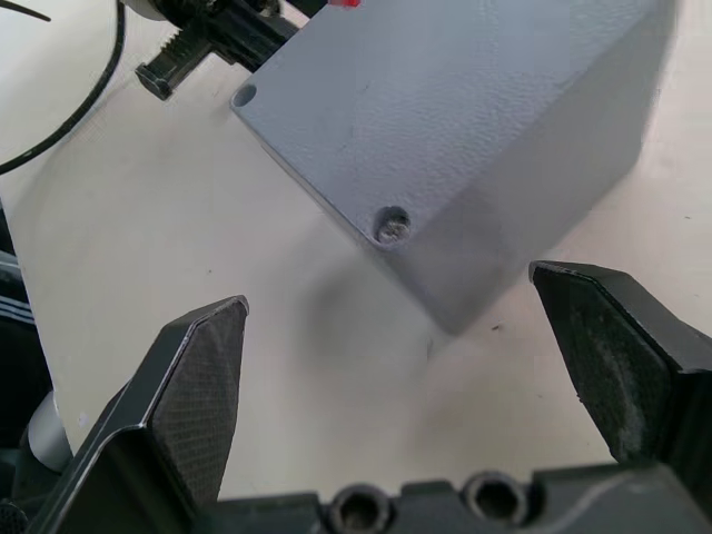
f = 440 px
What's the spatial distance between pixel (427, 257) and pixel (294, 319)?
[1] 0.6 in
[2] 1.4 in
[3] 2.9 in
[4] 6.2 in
3
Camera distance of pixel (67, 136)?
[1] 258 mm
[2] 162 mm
1
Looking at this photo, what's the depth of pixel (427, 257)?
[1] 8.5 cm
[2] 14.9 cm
1
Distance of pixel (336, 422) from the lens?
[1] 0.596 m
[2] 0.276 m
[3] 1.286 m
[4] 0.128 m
4
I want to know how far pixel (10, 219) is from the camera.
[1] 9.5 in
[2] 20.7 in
1
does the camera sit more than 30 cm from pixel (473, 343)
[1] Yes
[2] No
2
